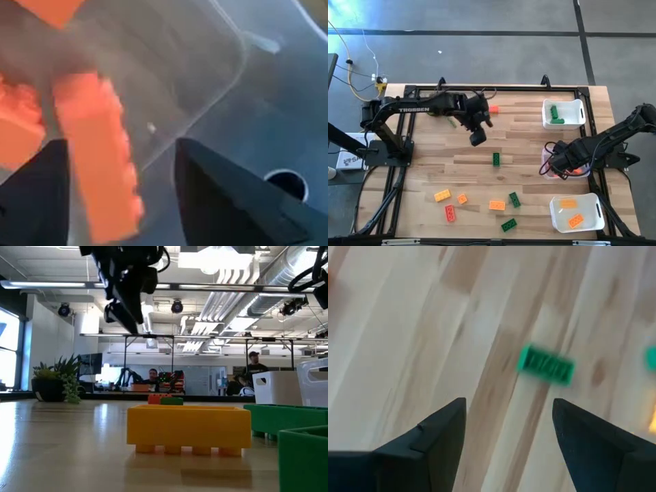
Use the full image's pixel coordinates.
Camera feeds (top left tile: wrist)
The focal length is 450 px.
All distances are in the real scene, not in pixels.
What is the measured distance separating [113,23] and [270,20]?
0.222ft

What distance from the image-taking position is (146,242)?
0.239 m

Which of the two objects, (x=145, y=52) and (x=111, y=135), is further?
(x=145, y=52)

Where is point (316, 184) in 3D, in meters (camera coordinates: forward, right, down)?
(0.201, 0.061, 0.024)

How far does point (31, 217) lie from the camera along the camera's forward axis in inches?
2.65

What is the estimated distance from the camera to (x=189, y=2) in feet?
0.659

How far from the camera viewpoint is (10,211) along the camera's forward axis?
6.8 cm

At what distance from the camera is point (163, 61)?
0.209 metres

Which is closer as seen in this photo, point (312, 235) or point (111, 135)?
point (312, 235)

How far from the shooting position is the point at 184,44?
0.686 feet

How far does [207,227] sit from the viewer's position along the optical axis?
0.289ft

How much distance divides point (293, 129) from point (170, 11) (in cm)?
7.9

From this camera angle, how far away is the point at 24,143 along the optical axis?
0.160 m

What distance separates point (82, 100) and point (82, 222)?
89 millimetres

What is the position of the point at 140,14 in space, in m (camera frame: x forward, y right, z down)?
(0.195, -0.010, -0.047)

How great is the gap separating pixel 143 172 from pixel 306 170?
74 millimetres

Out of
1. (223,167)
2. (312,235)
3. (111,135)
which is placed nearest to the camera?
(312,235)

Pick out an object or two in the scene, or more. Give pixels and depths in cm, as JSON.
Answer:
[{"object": "red-orange block", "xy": [96, 156], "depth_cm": 16.7}]
